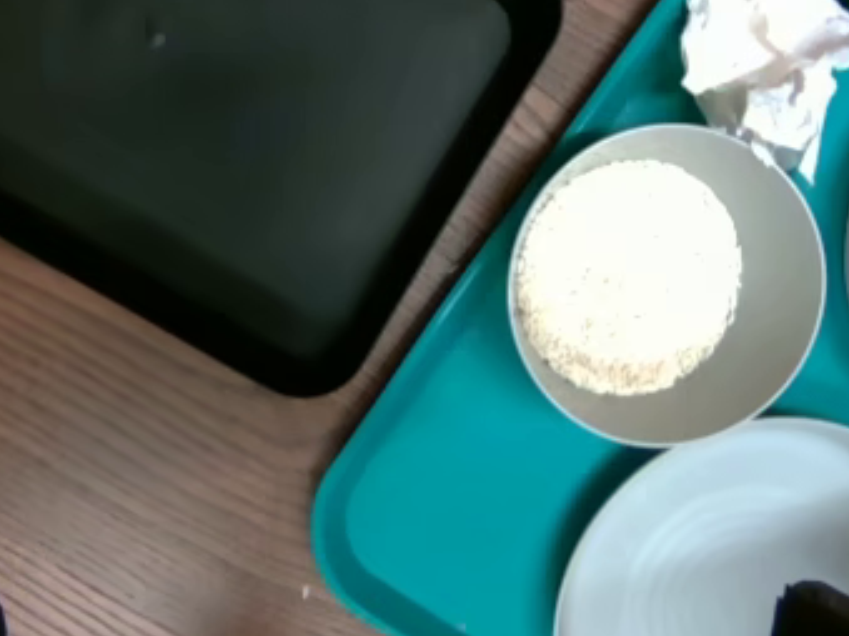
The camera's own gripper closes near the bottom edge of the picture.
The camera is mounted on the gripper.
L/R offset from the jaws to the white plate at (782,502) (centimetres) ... right 17.5
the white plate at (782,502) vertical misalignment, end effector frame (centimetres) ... down 15.6
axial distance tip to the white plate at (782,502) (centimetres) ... 21.7
